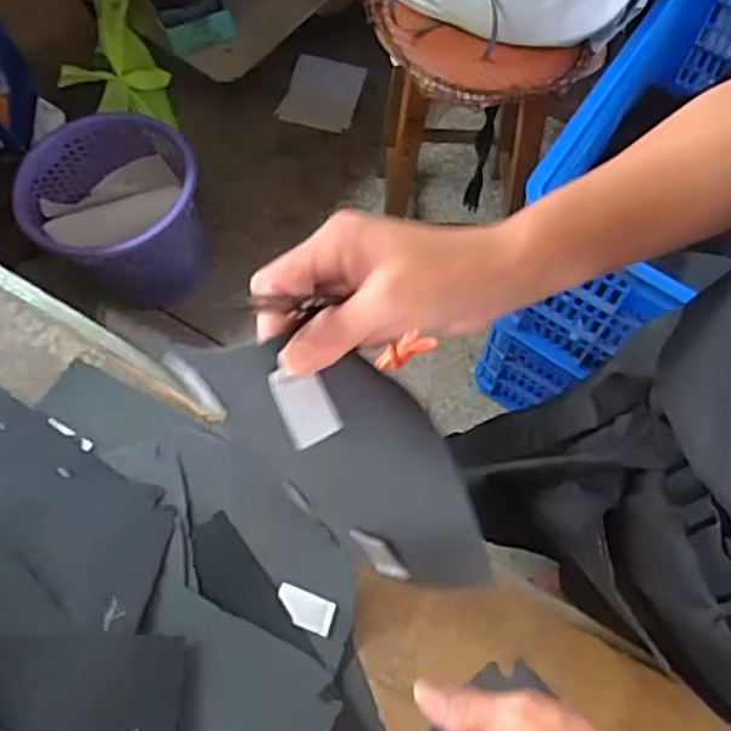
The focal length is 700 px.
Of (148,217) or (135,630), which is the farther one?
(148,217)

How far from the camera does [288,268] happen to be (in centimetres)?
29.9

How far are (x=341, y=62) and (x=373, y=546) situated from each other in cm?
155.4

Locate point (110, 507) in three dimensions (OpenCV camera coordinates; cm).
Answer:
(-16.0, 8.7, 47.9)

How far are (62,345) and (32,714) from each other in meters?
0.24

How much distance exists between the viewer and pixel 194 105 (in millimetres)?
1627

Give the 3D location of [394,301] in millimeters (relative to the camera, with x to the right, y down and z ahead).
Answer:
(12, -27, 294)

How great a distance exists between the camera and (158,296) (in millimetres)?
1477

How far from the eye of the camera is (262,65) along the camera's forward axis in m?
1.58

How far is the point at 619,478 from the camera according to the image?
16.52 inches

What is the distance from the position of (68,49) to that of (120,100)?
0.29 metres

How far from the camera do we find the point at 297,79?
1594 mm

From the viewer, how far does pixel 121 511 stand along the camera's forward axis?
47.8cm

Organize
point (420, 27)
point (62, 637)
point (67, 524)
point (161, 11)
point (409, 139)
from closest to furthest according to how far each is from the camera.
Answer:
point (62, 637) < point (67, 524) < point (420, 27) < point (409, 139) < point (161, 11)

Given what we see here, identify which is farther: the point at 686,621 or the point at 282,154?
the point at 282,154

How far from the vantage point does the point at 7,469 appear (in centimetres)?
49.6

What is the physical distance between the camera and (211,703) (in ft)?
1.41

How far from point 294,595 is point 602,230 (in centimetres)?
28.7

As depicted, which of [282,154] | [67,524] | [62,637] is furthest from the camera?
[282,154]

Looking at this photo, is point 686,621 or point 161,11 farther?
point 161,11

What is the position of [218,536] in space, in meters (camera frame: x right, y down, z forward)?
(-0.091, 0.105, 0.471)

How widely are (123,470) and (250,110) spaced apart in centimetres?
139.0

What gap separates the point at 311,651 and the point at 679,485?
235 mm
